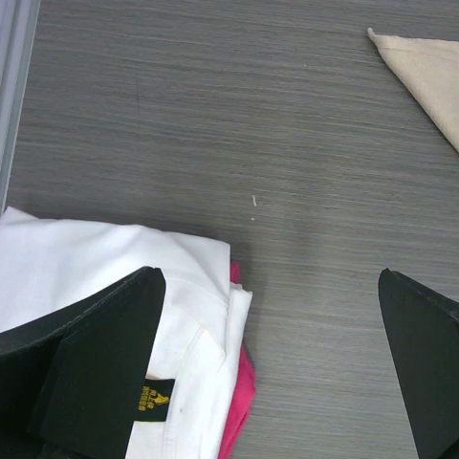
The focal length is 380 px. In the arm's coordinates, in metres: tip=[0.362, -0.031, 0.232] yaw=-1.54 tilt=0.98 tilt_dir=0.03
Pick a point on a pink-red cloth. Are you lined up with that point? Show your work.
Pink-red cloth: pixel (243, 397)
Spot straight below the gripper: (272, 273)
Offset right in the image ≈ -0.025 m
Offset up in the image ≈ -0.106 m
Image right, in the arm's axes = (cos(yaw), sin(yaw)) = (cos(-1.54), sin(-1.54)) = (0.031, -1.000)
Image up, in the arm's axes = (-sin(yaw), cos(yaw)) = (1.000, 0.031)
Move = offset right * image right + offset up * image up = -0.025 * (0.031, -1.000) + (-0.106) * (1.000, 0.031) = (-0.107, 0.022) m
New position = tip + move = (0.362, -0.031) + (-0.107, 0.022) = (0.255, -0.009) m
Length of the move = sqrt((-0.107)^2 + 0.022^2) = 0.109 m
Lined up (within 0.02 m)? 0.109 >= 0.02, so no
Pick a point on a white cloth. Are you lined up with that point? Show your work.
White cloth: pixel (43, 265)
Spot straight below the gripper: (272, 273)
Offset right in the image ≈ -0.191 m
Offset up in the image ≈ 0.008 m
Image right, in the arm's axes = (cos(yaw), sin(yaw)) = (cos(-1.54), sin(-1.54)) = (0.031, -1.000)
Image up, in the arm's axes = (-sin(yaw), cos(yaw)) = (1.000, 0.031)
Move = offset right * image right + offset up * image up = -0.191 * (0.031, -1.000) + 0.008 * (1.000, 0.031) = (0.002, 0.191) m
New position = tip + move = (0.362, -0.031) + (0.002, 0.191) = (0.364, 0.160) m
Length of the move = sqrt(0.002^2 + 0.191^2) = 0.191 m
Lined up (within 0.02 m)? 0.191 >= 0.02, so no
